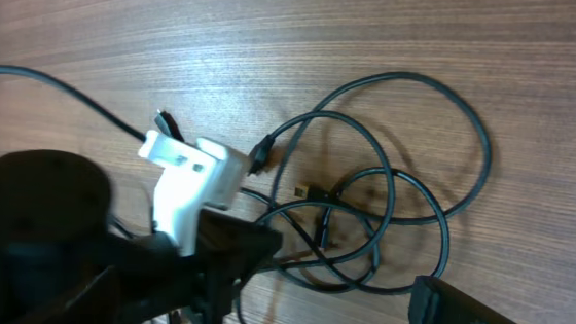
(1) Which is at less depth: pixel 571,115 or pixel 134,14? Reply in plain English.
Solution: Pixel 571,115.
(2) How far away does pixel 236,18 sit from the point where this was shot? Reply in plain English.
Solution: Pixel 236,18 sits about 33.5 centimeters away.
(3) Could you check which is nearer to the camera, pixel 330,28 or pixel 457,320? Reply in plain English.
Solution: I'd say pixel 457,320.
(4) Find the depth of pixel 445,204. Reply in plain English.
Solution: Roughly 27.5 centimeters.
